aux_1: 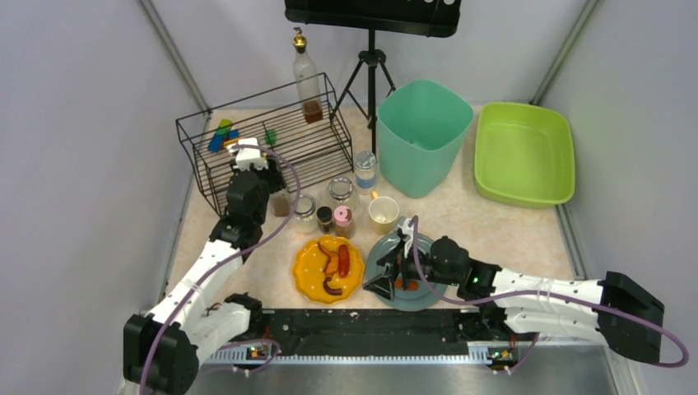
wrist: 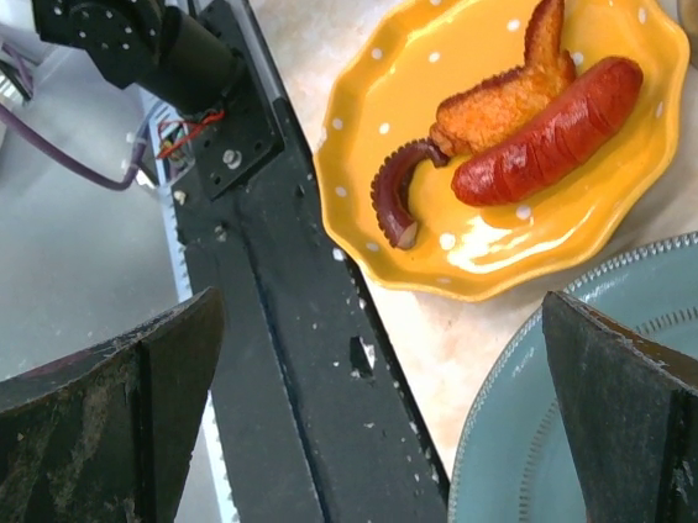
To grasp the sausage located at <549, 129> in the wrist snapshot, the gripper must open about 2.8 cm.
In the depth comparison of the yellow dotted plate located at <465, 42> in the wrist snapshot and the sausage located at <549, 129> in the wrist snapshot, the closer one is the sausage.
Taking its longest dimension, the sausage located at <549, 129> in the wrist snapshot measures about 9.1 cm.
